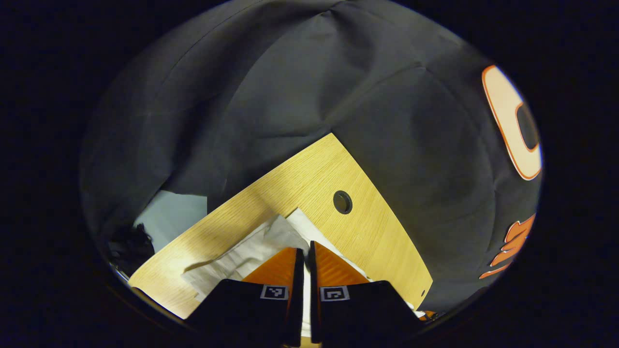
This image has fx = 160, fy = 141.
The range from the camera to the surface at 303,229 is twenty-six centimetres.
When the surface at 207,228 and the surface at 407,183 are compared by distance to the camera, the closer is the surface at 207,228.
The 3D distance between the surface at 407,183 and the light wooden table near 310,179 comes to twenty-six centimetres.
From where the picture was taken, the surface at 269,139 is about thirty-five centimetres away.
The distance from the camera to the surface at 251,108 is twenty-nine centimetres.
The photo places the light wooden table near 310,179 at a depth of thirty-two centimetres.
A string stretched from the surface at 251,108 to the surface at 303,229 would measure thirty centimetres.
